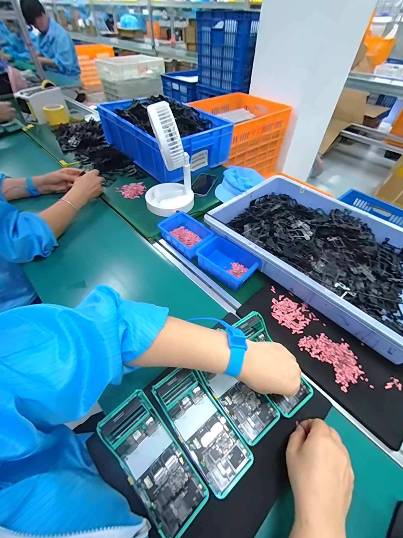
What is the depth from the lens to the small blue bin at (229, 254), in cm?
60.9
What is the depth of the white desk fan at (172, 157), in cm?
67.4
